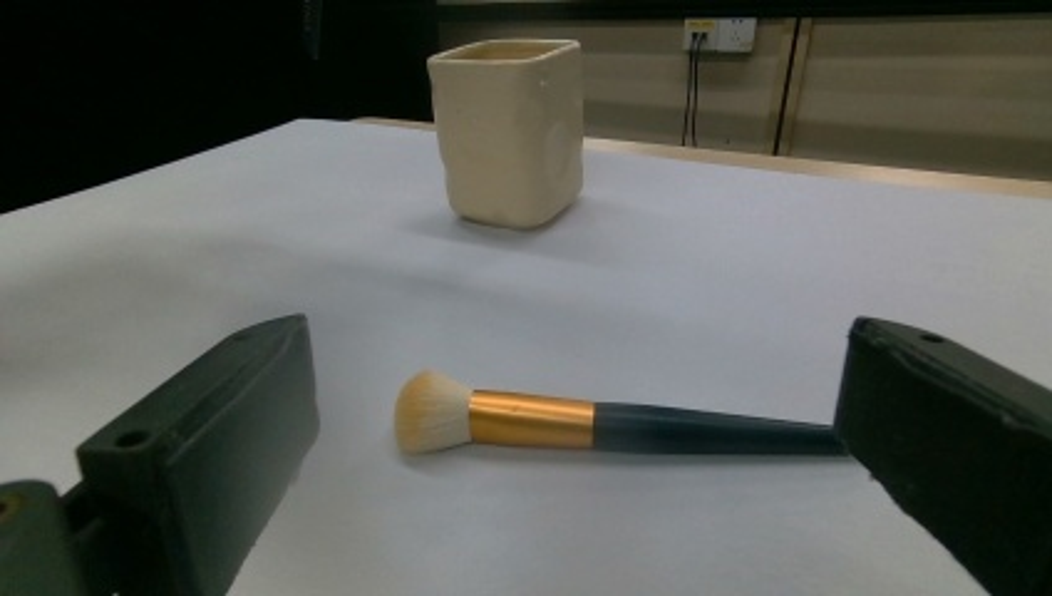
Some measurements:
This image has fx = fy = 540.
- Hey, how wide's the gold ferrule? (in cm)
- Approximately 1.9cm
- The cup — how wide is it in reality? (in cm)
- Approximately 9.5cm
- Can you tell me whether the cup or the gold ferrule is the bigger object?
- The cup
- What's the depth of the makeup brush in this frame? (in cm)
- Approximately 19.9cm
